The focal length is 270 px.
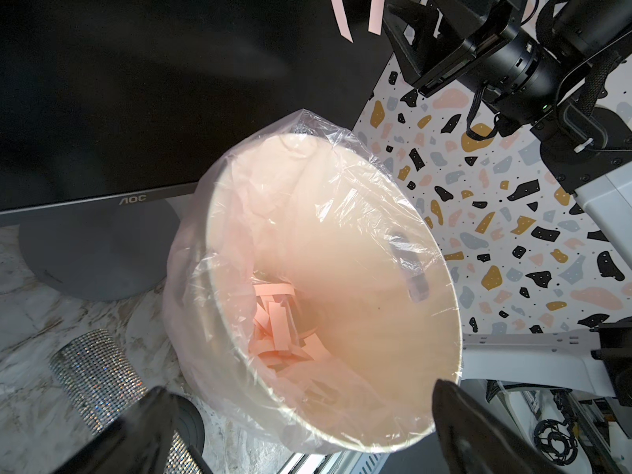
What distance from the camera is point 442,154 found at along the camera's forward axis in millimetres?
685

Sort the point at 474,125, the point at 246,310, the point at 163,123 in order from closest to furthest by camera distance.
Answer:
the point at 246,310
the point at 163,123
the point at 474,125

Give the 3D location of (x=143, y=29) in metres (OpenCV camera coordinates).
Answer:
(-0.103, -0.115, 0.157)

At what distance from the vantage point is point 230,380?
5.84 inches

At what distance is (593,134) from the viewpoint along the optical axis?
10.30 inches

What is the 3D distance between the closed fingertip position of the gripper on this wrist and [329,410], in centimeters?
10.8

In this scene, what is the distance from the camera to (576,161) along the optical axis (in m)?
0.279

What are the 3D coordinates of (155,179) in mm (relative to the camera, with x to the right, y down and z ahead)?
(-153, -50, 247)

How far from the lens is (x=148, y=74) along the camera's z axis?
177 millimetres

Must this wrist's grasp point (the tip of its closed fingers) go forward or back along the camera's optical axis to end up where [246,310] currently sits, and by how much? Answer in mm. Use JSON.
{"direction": "forward", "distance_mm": 69}

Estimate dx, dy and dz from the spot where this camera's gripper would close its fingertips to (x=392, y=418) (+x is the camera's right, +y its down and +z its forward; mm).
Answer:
(60, 72, 102)

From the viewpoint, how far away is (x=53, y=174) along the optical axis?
18.7 centimetres

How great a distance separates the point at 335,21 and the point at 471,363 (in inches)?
19.34

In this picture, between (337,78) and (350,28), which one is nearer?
(350,28)

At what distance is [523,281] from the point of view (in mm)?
652

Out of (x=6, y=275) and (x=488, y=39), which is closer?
(x=488, y=39)

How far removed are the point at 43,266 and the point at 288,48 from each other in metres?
0.394

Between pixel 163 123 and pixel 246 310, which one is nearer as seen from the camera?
pixel 246 310

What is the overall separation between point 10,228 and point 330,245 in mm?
425

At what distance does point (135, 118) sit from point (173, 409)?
0.192 metres

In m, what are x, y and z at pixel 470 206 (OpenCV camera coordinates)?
(0.382, -0.069, 0.680)

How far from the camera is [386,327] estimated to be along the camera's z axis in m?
0.333

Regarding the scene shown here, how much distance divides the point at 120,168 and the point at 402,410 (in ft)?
0.962

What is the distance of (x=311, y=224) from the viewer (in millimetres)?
325

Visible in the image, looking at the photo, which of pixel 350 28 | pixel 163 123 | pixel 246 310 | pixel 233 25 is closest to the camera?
pixel 246 310

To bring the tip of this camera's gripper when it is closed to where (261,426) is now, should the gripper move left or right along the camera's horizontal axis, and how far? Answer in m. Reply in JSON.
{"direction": "left", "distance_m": 0.029}

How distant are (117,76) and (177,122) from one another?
0.175 ft
